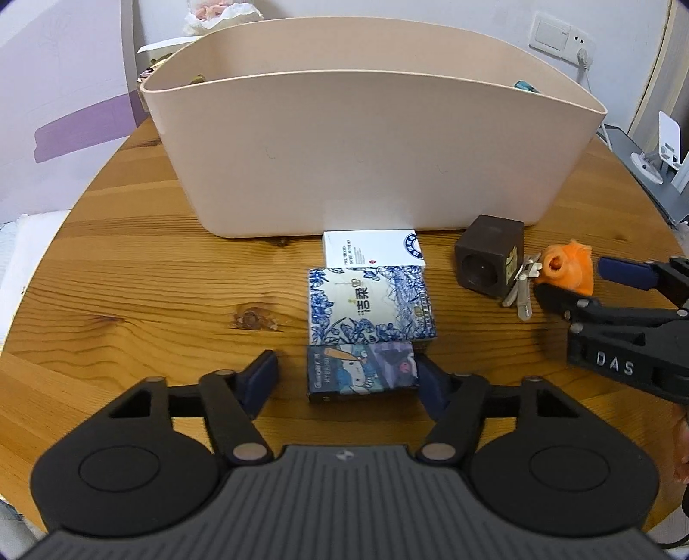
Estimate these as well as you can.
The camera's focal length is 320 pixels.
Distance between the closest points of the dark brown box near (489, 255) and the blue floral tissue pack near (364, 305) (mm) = 25
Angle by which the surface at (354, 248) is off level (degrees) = 2
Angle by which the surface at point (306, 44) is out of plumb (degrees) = 4
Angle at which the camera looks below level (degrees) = 54
